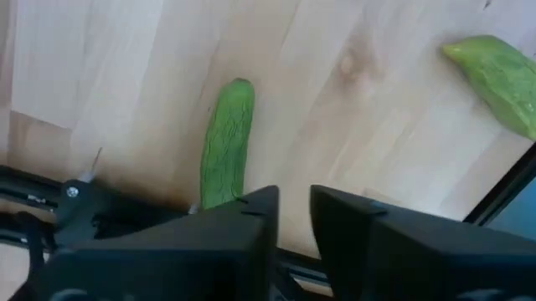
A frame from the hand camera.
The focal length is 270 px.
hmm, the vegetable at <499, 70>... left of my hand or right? right
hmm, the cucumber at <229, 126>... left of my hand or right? left
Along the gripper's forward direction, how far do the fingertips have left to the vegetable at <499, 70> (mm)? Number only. 126
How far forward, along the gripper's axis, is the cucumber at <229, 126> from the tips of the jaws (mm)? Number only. 111
